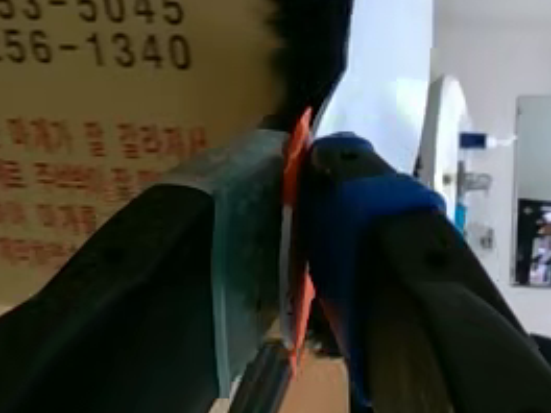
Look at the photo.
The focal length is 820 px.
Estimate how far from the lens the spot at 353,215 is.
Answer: 0.101 meters
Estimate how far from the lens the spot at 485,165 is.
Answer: 2.474 meters
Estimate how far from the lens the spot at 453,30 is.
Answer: 2.522 meters
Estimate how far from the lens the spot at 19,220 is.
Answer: 0.168 meters
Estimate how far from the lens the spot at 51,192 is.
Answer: 0.161 meters
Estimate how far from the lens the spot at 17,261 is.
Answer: 0.175 meters
